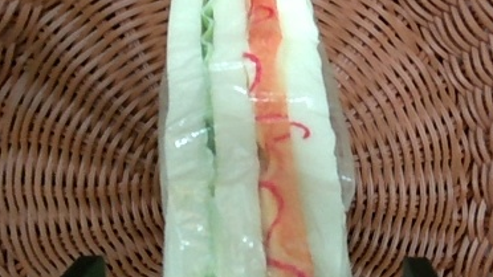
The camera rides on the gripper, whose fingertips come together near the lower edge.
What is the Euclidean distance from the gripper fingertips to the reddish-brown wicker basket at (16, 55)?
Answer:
Around 14.2 cm to the reddish-brown wicker basket at (16, 55).
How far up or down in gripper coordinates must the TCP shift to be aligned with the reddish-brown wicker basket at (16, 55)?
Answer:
In the gripper's own frame, the vertical correction needed to align with the reddish-brown wicker basket at (16, 55) is 6.2 cm up.
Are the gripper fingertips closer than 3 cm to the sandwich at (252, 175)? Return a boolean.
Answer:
False
